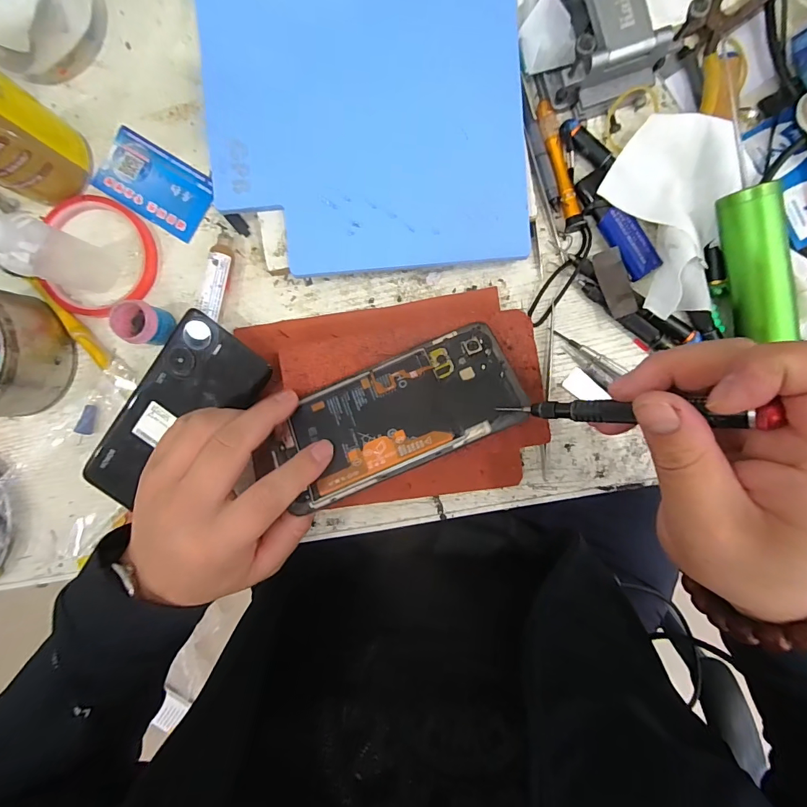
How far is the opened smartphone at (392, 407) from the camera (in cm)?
26.4
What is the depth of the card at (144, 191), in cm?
31.6
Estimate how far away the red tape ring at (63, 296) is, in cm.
31.2
